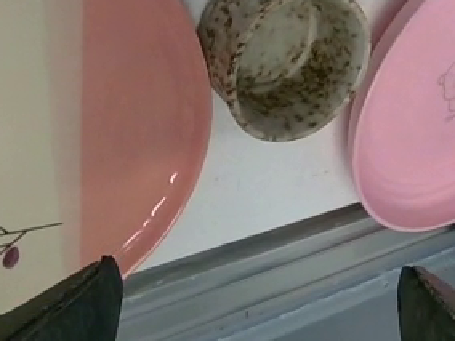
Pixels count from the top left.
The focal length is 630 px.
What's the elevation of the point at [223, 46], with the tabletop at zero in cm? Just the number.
2.4
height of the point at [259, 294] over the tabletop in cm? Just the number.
0.0
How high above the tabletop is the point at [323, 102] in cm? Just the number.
3.0
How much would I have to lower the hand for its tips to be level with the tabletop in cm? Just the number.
15.1
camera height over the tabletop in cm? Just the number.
24.0
